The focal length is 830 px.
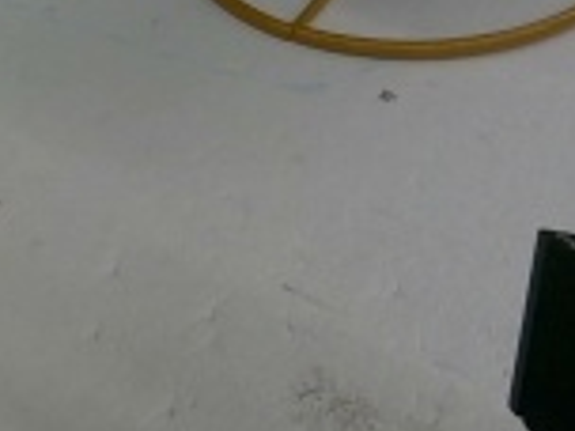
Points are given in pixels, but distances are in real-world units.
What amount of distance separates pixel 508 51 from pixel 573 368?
179mm

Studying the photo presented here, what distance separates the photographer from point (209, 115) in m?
0.245

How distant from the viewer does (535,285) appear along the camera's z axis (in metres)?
0.105

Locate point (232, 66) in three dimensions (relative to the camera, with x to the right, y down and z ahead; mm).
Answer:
(-18, -46, 258)

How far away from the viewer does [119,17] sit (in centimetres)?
27.3

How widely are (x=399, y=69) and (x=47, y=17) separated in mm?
116

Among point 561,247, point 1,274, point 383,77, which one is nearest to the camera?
point 561,247

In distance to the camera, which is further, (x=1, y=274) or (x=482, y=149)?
(x=482, y=149)

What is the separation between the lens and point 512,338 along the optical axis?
20.2 centimetres

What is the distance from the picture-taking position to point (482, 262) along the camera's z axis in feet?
0.705

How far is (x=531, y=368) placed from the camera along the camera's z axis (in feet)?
0.349

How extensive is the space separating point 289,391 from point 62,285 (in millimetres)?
63

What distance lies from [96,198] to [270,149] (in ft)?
0.166

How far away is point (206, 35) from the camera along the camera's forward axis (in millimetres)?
267

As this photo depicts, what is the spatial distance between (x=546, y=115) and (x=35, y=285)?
0.146 m

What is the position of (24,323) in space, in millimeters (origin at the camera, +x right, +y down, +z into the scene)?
(-65, 27, 197)

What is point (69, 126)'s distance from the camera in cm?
24.0

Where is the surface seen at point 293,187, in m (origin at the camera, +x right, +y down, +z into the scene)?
(0.000, -0.008, 0.228)

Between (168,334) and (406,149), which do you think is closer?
(168,334)

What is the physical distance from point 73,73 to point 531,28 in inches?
5.39

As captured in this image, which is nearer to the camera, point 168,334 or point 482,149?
point 168,334

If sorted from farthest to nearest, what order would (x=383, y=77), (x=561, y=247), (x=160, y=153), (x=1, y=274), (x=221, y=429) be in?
1. (x=383, y=77)
2. (x=160, y=153)
3. (x=1, y=274)
4. (x=221, y=429)
5. (x=561, y=247)

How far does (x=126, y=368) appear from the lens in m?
0.191
